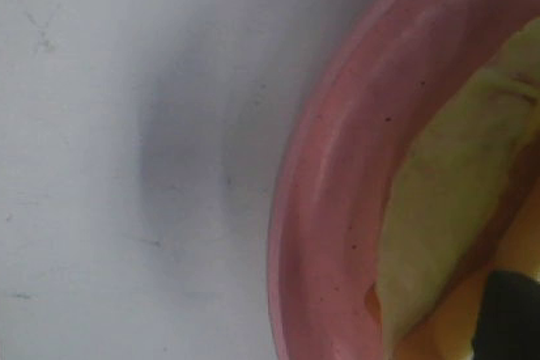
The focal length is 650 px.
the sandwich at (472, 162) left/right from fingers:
Right: 70 mm.
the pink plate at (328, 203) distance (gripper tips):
90 mm.
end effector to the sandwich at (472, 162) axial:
73 mm.
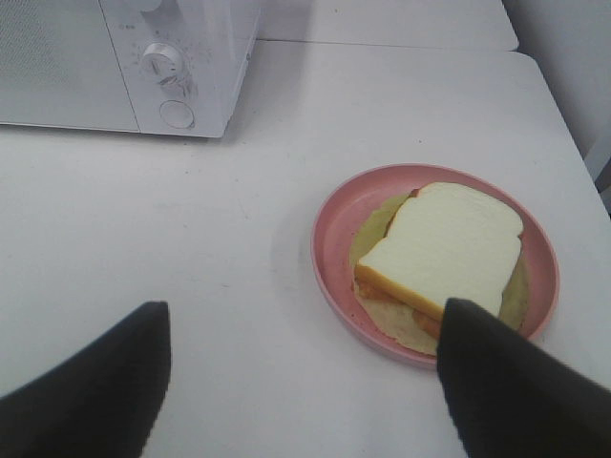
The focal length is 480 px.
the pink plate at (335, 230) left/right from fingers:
Right: 35 mm.
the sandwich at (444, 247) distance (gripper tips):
286 mm.
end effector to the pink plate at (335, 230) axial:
309 mm.
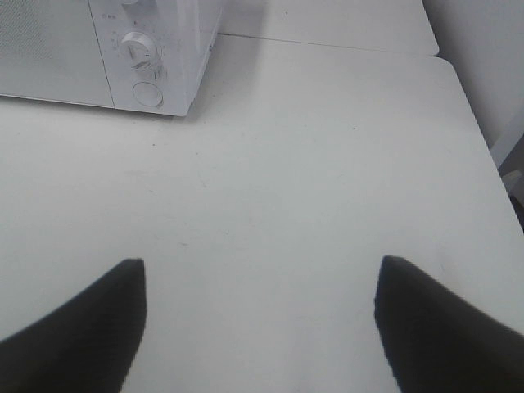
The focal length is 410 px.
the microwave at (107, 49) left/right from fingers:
Left: 165 mm.
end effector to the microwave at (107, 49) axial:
387 mm.
